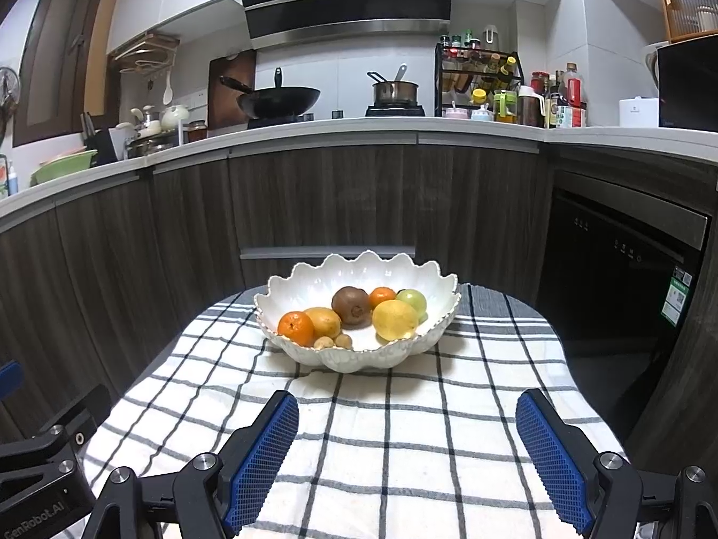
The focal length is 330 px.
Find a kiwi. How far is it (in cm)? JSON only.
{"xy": [350, 306], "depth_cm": 45.2}
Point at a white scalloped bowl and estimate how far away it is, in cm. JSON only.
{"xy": [316, 284], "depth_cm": 53.4}
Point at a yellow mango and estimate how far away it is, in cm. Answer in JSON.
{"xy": [324, 321], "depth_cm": 42.4}
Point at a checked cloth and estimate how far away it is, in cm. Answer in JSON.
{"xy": [402, 469], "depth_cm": 26.8}
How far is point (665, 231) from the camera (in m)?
0.395
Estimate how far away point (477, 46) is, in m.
1.031
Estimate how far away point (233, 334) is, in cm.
45.8
